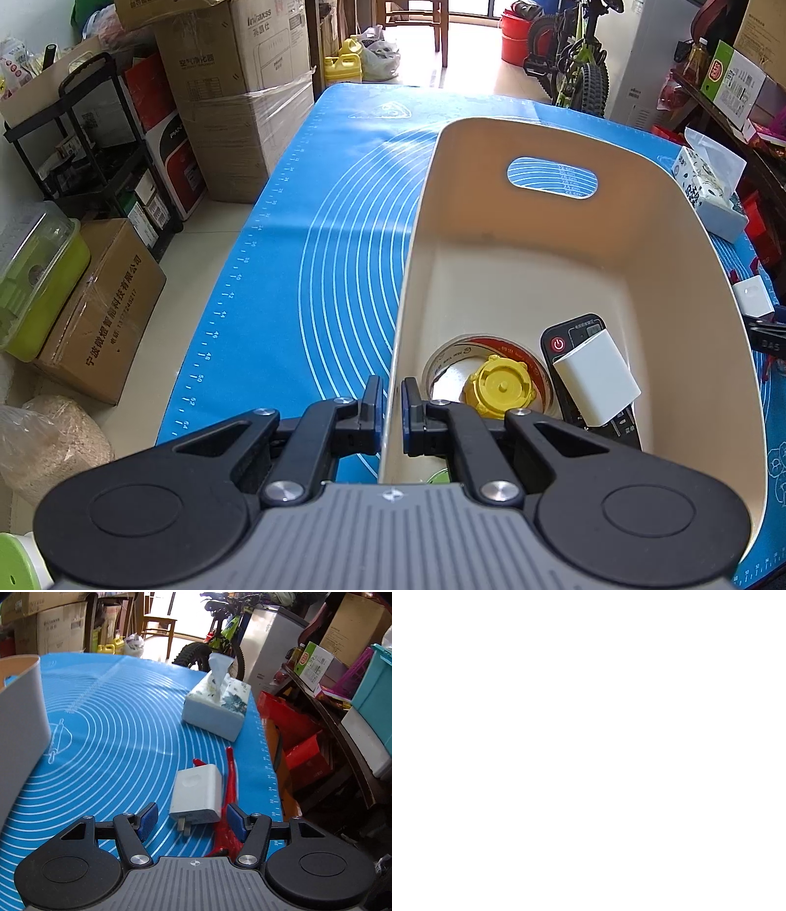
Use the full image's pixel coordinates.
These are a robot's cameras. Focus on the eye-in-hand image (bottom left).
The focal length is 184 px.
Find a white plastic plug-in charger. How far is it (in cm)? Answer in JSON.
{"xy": [196, 794], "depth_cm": 16.0}
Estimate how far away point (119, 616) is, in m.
1.107
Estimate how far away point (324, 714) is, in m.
0.553
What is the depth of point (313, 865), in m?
0.047
